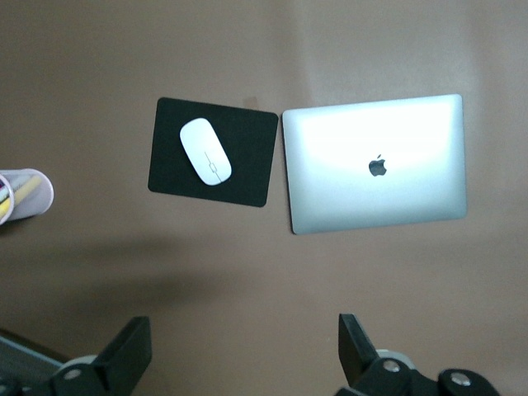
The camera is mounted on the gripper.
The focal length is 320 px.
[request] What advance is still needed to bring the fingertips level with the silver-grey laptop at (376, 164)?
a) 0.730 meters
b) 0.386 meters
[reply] b)
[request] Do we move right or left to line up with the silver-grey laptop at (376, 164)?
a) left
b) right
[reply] b)
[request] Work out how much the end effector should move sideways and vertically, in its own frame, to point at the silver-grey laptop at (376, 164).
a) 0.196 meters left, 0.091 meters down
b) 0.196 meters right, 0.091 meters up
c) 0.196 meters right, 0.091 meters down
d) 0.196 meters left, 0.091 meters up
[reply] b)
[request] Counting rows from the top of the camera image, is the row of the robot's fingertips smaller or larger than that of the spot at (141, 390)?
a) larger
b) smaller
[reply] b)
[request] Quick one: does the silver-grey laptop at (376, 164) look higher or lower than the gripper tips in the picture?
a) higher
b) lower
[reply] a)
